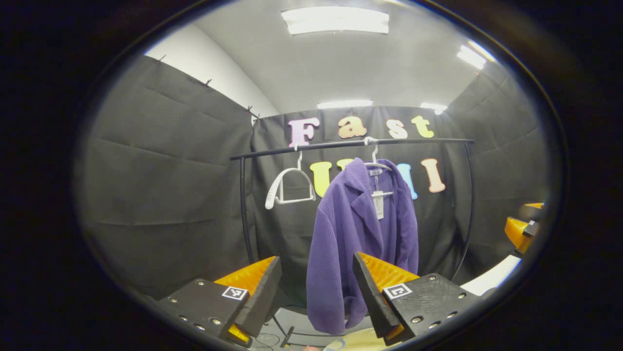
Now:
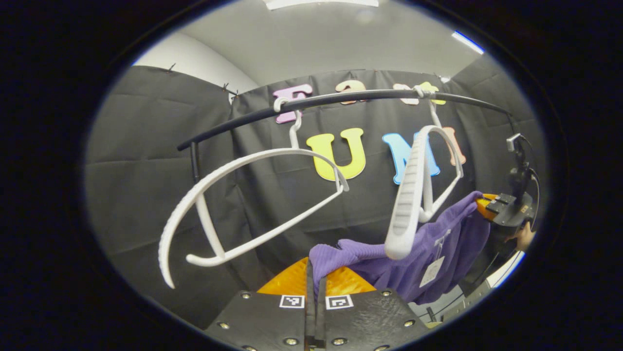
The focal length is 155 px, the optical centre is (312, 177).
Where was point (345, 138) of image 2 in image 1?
[340, 166]
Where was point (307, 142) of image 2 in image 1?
[311, 167]
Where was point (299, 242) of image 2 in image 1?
[295, 243]
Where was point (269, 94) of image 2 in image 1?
[285, 123]
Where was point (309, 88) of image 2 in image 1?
[317, 122]
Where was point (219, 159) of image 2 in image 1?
[241, 170]
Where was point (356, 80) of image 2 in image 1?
[356, 116]
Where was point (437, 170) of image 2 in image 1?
[415, 196]
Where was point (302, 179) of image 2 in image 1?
[303, 195]
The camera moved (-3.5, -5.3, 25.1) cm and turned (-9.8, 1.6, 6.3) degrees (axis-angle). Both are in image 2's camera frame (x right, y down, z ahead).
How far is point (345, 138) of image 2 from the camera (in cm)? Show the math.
In image 1: (340, 166)
Lens distortion: too large to triangulate
Depth by eye ≈ 84.5 cm
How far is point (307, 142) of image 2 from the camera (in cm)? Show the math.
In image 1: (311, 167)
Lens distortion: small
Corrected for the turn = (311, 167) rotated by (9.8, -1.6, -6.3) degrees = (304, 140)
Parallax in x = 304 - 307 = -3 px, too small to triangulate
Depth by eye ≈ 88.6 cm
